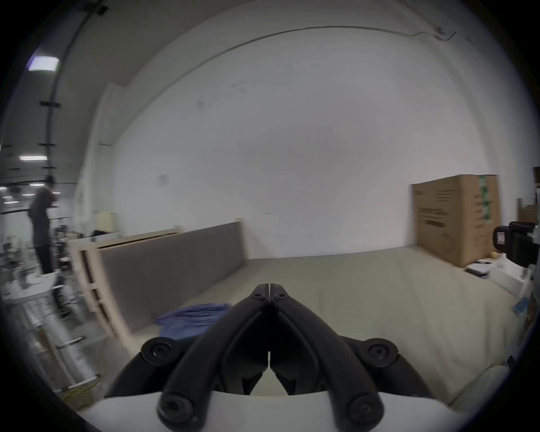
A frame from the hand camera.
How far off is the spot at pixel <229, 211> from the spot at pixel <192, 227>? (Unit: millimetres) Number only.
524
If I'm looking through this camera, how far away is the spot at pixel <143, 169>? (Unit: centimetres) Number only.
188
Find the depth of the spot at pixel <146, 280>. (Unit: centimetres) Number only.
51
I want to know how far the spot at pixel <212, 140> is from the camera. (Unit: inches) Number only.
58
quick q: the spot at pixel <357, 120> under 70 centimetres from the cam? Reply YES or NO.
NO
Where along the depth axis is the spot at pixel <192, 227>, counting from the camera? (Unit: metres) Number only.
1.63
